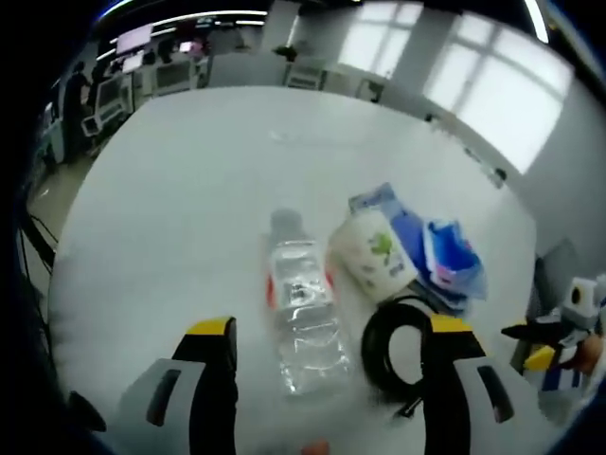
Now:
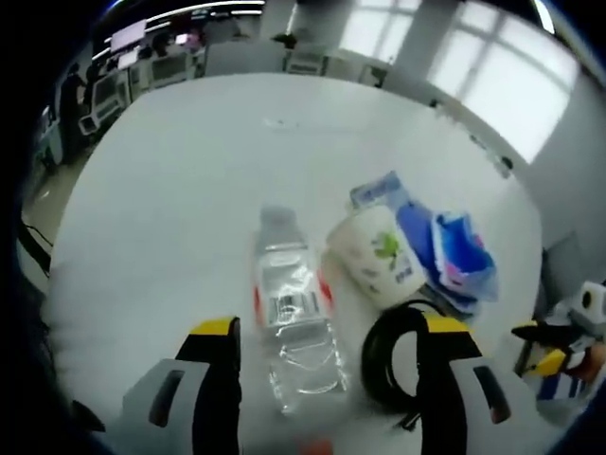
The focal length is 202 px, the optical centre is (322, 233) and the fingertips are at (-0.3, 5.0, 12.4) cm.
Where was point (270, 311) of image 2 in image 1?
[283, 297]
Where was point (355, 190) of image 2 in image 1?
[353, 198]
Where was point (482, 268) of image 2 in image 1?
[469, 266]
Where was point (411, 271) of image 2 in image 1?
[403, 267]
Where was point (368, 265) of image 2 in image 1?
[366, 262]
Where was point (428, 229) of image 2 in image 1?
[420, 236]
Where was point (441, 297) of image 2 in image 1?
[433, 294]
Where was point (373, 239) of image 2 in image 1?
[370, 238]
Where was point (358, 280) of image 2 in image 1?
[357, 276]
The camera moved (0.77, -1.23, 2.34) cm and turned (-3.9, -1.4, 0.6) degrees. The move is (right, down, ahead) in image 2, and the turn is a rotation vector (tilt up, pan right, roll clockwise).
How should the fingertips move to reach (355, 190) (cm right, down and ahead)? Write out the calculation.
In image 1: (353, 198)
Lens distortion: small
Without the rotation = (353, 198) rotated by (3.9, 1.4, -0.6) degrees = (358, 183)
Parallax in y = 183 - 190 = -7 px, too small to triangulate
Depth ≈ 25.0 cm
Right of the camera ≈ 4.2 cm
Down from the camera ≈ -5.5 cm
Offset = (right, down, depth) - fingertips = (4.2, -5.5, 25.0) - (-0.3, 5.0, 12.4) = (4.5, -10.5, 12.6) cm
Would closing now pinch that exact spot? no
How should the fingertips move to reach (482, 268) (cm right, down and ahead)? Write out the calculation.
In image 1: (469, 266)
Lens distortion: large, but it mostly cancels out here
Without the rotation = (469, 266) rotated by (3.9, 1.4, -0.6) degrees = (476, 251)
Parallax in y = 251 - 268 = -17 px
Pixels from centre = 251 - 233 = 18 px
Depth = (focal length × move down - pixels from centre × move ahead) / parallax = (202 × (-1.23) - 18 × 2.34) / (-17) = (-248.46 - 42.12) / (-17) = -290.58 / (-17) = 17.1 cm
Right of the camera ≈ 17.9 cm
Down from the camera ≈ 3.9 cm
Offset = (right, down, depth) - fingertips = (17.9, 3.9, 17.1) - (-0.3, 5.0, 12.4) = (18.2, -1.1, 4.7) cm
Would closing now pinch that exact spot? no
